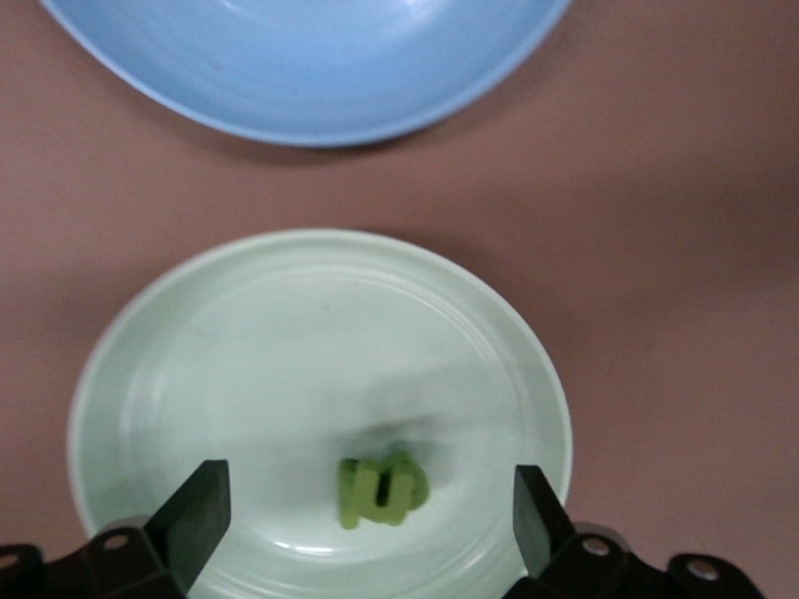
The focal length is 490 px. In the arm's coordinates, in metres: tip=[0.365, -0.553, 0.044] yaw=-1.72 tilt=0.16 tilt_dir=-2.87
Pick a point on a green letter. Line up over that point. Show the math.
Green letter: pixel (381, 489)
Going straight down, the gripper lands at: (372, 424)
Gap right in the image ≈ 0.003 m
Gap up in the image ≈ -0.024 m
Image right, in the arm's axes = (cos(yaw), sin(yaw)) = (cos(-1.72), sin(-1.72)) = (-0.149, -0.989)
Image up, in the arm's axes = (-sin(yaw), cos(yaw)) = (0.989, -0.149)
Move = gap right * image right + gap up * image up = 0.003 * (-0.149, -0.989) + (-0.024) * (0.989, -0.149) = (-0.024, 0.001) m
Goal = tip + move = (0.365, -0.553) + (-0.024, 0.001) = (0.341, -0.552) m
Length of the move = sqrt((-0.024)^2 + 0.001^2) = 0.024 m
Lined up before the move (within 0.02 m)? 0.024 >= 0.02, so no
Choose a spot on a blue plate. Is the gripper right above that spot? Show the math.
Blue plate: pixel (311, 76)
Going straight down, the gripper lands at: (372, 424)
Gap right in the image ≈ -0.016 m
Gap up in the image ≈ 0.137 m
Image right, in the arm's axes = (cos(yaw), sin(yaw)) = (cos(-1.72), sin(-1.72)) = (-0.149, -0.989)
Image up, in the arm's axes = (-sin(yaw), cos(yaw)) = (0.989, -0.149)
Move = gap right * image right + gap up * image up = -0.016 * (-0.149, -0.989) + 0.137 * (0.989, -0.149) = (0.138, -0.005) m
Goal = tip + move = (0.365, -0.553) + (0.138, -0.005) = (0.503, -0.558) m
Length of the move = sqrt(0.138^2 + (-0.005)^2) = 0.138 m
Lined up (within 0.02 m)? 0.138 >= 0.02, so no
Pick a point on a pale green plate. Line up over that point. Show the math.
Pale green plate: pixel (249, 362)
Going straight down, the gripper lands at: (372, 424)
Gap right in the image ≈ -0.049 m
Gap up in the image ≈ 0.031 m
Image right, in the arm's axes = (cos(yaw), sin(yaw)) = (cos(-1.72), sin(-1.72)) = (-0.149, -0.989)
Image up, in the arm's axes = (-sin(yaw), cos(yaw)) = (0.989, -0.149)
Move = gap right * image right + gap up * image up = -0.049 * (-0.149, -0.989) + 0.031 * (0.989, -0.149) = (0.038, 0.044) m
Goal = tip + move = (0.365, -0.553) + (0.038, 0.044) = (0.403, -0.509) m
Length of the move = sqrt(0.038^2 + 0.044^2) = 0.058 m
Lined up before the move (within 0.02 m)? 0.058 >= 0.02, so no
